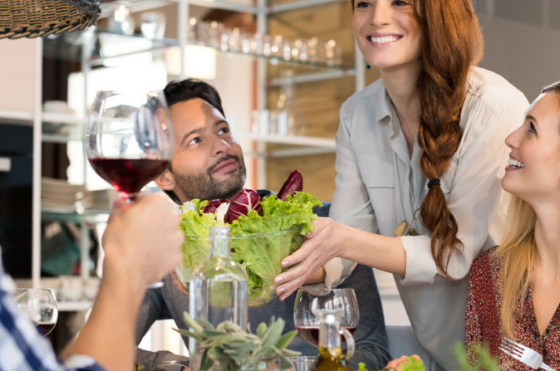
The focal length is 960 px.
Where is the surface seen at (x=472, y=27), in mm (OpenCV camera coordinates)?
(463, -380, 2310)

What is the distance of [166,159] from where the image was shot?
47.6 inches

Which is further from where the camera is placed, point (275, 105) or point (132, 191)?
point (275, 105)

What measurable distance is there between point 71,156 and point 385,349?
2.45m

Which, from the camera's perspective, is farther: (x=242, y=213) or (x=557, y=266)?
(x=557, y=266)

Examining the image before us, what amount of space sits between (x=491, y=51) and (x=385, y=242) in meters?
3.03

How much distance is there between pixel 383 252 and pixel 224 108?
3094 mm

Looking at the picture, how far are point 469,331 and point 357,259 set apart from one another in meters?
0.32

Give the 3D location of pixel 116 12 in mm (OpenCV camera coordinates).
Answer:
(-753, -801, 4504)

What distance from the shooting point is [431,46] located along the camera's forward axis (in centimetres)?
228

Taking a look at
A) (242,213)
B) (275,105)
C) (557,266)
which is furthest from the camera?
(275,105)

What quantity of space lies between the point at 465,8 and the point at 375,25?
0.22 m

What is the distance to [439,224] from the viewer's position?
224 centimetres

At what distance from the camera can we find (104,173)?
1.23 m

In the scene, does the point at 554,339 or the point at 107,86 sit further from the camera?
the point at 107,86

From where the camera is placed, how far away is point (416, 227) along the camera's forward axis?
237 centimetres

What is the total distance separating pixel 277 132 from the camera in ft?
17.0

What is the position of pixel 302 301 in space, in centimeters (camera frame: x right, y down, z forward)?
(4, 19, 155)

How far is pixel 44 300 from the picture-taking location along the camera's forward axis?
1.85m

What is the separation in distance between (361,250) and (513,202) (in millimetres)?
421

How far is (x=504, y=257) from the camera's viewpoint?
2164 mm

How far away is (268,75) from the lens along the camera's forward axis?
210 inches

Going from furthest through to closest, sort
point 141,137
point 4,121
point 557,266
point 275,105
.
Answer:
point 275,105
point 4,121
point 557,266
point 141,137
